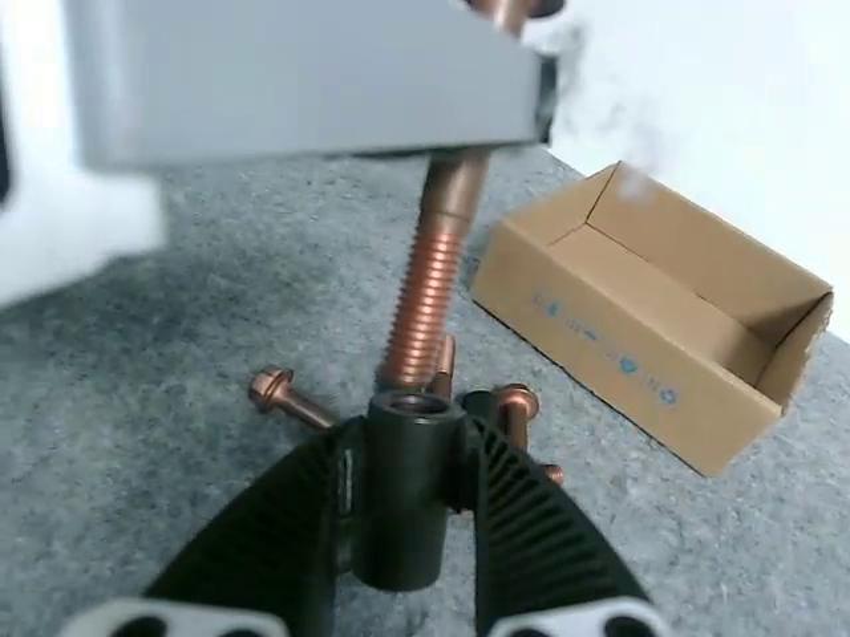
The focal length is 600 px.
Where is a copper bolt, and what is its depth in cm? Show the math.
Location: (272, 390)
Edge pixels: (259, 374), (312, 428)
Span in the image = √((312 − 259)² + (428 − 374)²) = 76 px
Actual span ≈ 3.0 cm
Distance = focal length × actual span / span in the image = 600 × 3.0 / 76 = 23.7 cm
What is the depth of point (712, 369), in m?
0.25
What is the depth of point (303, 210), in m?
0.34
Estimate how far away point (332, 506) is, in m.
0.10
